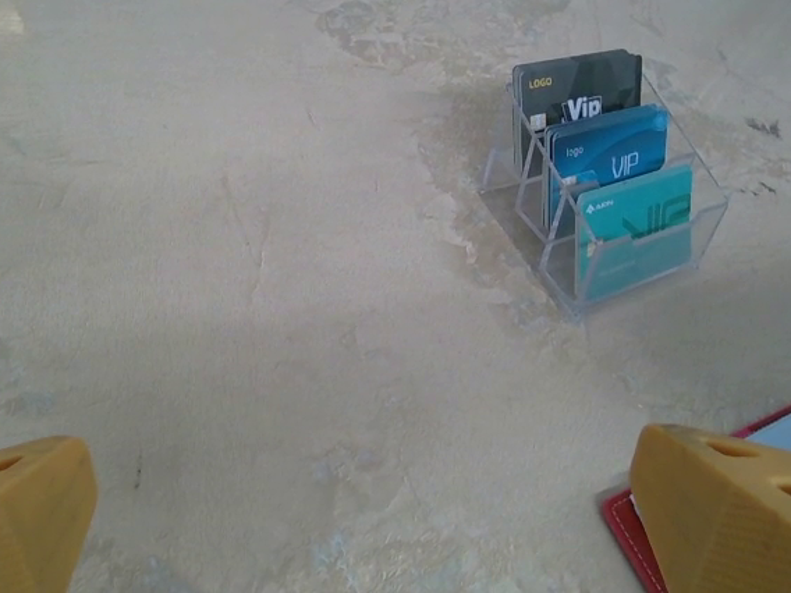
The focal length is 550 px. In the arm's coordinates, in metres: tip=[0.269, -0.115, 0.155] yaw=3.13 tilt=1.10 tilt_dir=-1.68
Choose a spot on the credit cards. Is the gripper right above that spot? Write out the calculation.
Credit cards: pixel (609, 176)
Spot straight below the gripper: (285, 559)
Offset right in the picture ≈ 0.159 m
Offset up in the picture ≈ 0.187 m
Picture right, in the arm's axes = (cos(yaw), sin(yaw)) = (cos(3.13), sin(3.13)) = (-1.000, 0.012)
Picture up, in the arm's axes = (-sin(yaw), cos(yaw)) = (-0.012, -1.000)
Move = offset right × picture right + offset up × picture up = 0.159 × (-1.000, 0.012) + 0.187 × (-0.012, -1.000) = (-0.161, -0.185) m
Target = tip + move = (0.269, -0.115) + (-0.161, -0.185) = (0.108, -0.300) m
Length of the move = √((-0.161)² + (-0.185)²) = 0.245 m
Lined up (within 0.02 m)? 0.245 ≥ 0.02, so no
